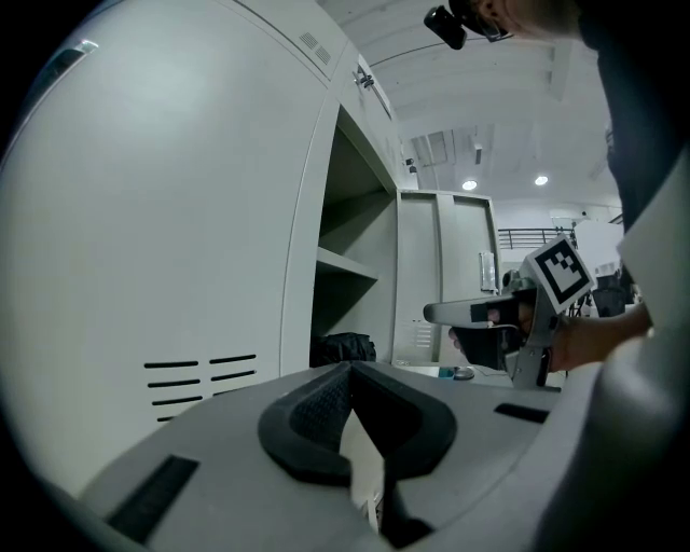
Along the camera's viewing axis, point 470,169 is 3760 mm out.
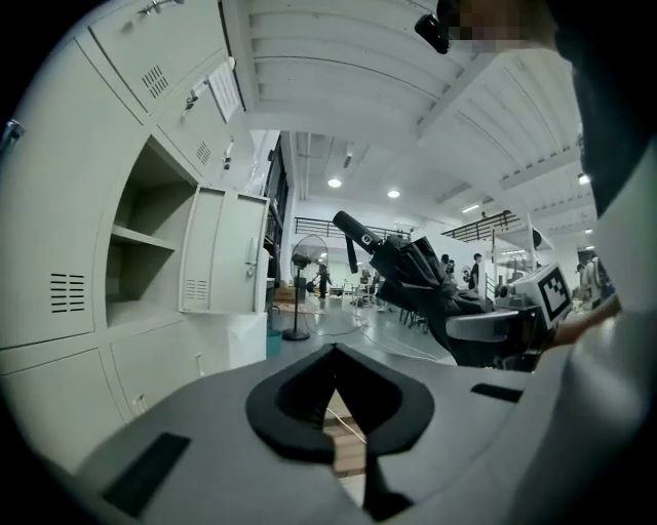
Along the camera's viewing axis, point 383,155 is 4058 mm out.
